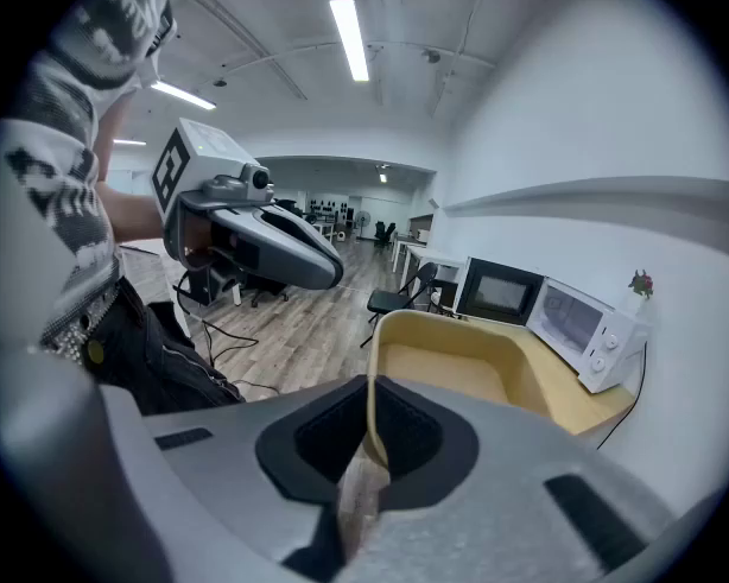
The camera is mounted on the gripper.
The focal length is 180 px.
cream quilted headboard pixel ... not visible
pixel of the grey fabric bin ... no grey fabric bin visible
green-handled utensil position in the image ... green-handled utensil not found
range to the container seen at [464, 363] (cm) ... 16
